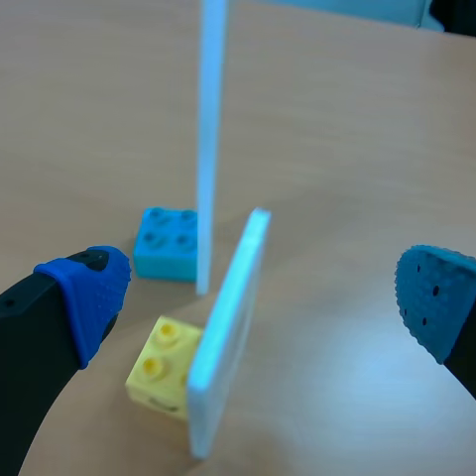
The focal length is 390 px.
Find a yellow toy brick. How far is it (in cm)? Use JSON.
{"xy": [159, 377], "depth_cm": 14.6}
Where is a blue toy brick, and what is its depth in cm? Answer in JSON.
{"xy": [165, 243], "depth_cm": 17.6}
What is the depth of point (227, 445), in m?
0.147
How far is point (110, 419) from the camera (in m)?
0.148
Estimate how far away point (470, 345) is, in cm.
9.2
